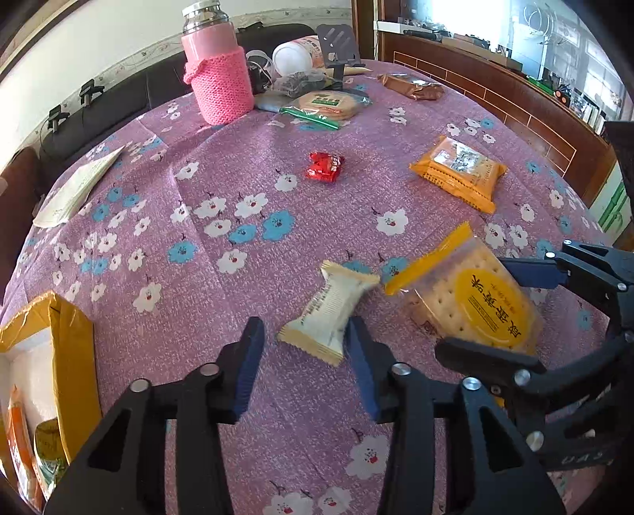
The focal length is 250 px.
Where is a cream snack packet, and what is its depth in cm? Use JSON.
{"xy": [331, 312], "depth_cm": 12.1}
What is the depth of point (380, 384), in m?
0.070
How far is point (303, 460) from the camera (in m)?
0.087
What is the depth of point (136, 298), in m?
0.143
